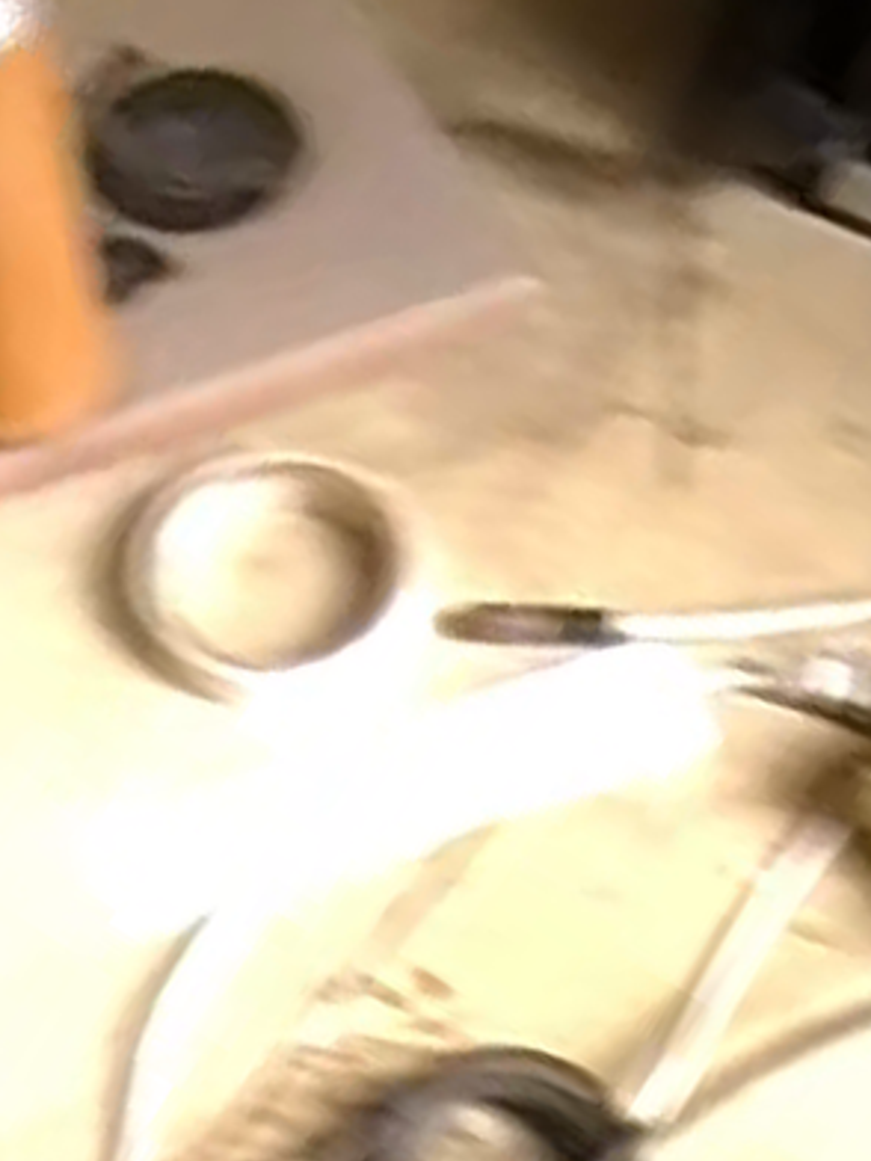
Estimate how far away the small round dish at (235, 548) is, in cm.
69.6
